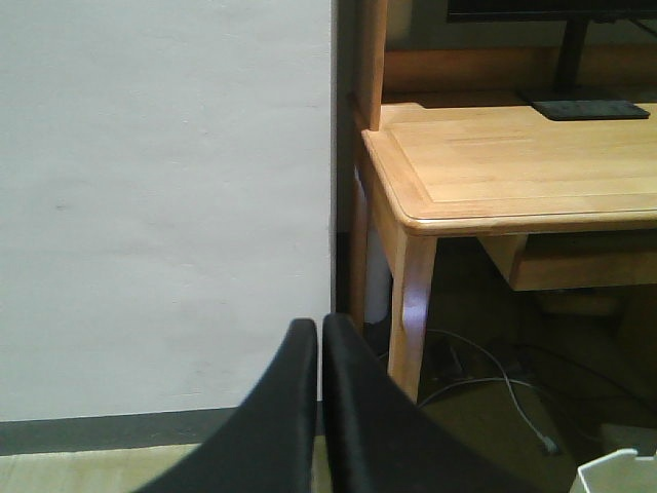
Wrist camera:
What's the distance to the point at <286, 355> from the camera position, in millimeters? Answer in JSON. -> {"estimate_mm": 97}
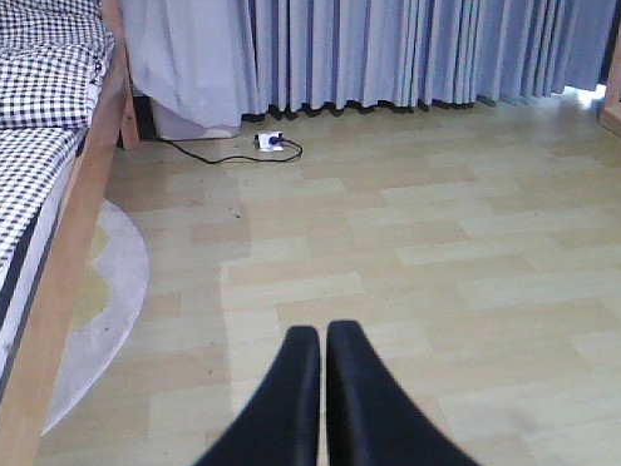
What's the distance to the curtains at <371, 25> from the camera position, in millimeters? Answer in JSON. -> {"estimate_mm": 2565}
